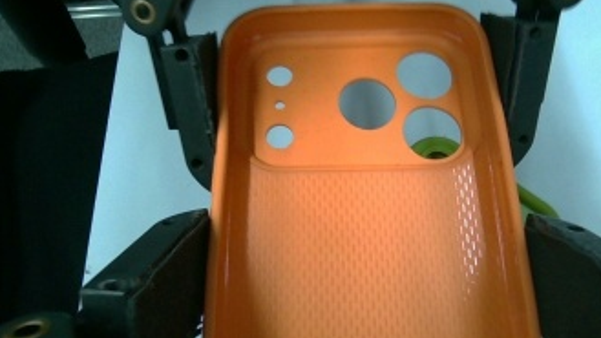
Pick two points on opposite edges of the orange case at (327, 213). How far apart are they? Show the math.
Actual size ≈ 6.5 cm
Endpoints: (212, 213), (517, 213)
Size in pixels = 517 − 212 = 305 px
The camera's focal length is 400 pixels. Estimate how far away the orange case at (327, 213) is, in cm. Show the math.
Depth = focal length × actual size / size in pixels = 400 × 6.5 / 305 = 8.5 cm
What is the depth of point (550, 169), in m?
0.192
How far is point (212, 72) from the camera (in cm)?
9.3
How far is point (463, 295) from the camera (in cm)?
8.8
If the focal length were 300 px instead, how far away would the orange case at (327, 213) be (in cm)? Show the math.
Depth = focal length × actual size / size in pixels = 300 × 6.5 / 305 = 6.4 cm
